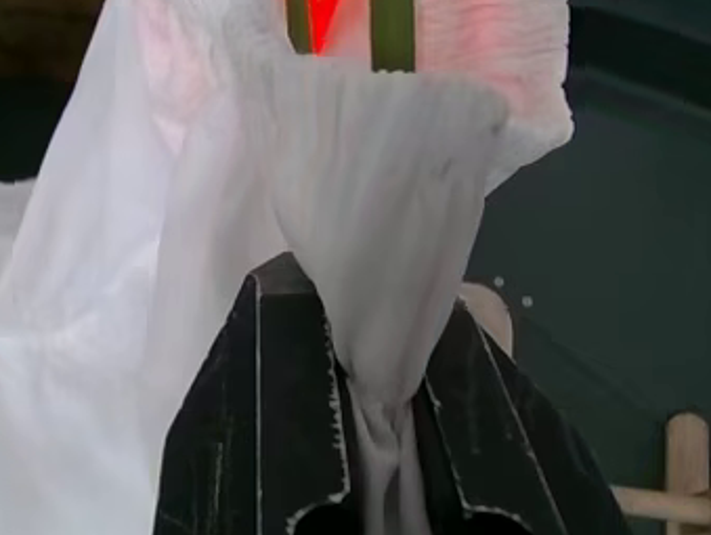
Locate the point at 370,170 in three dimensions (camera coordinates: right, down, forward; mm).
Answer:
(1, -8, 67)

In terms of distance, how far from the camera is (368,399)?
0.069 m

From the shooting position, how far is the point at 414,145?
0.065m

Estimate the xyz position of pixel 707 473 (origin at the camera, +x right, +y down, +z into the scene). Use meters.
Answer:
(0.378, 0.221, 0.937)

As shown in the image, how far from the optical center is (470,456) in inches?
2.52

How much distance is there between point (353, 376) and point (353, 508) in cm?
1.1

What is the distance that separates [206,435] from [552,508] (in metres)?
0.026

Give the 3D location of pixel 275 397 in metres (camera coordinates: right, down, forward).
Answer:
(-0.006, 0.010, 0.065)

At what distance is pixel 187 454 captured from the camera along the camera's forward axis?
0.064 m

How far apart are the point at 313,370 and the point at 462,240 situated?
1.6cm

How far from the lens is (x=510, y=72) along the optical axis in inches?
3.85

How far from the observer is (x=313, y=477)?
61 mm

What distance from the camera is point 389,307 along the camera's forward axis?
0.068 m

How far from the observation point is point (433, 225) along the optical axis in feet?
0.219

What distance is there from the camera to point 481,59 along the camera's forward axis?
0.320 feet
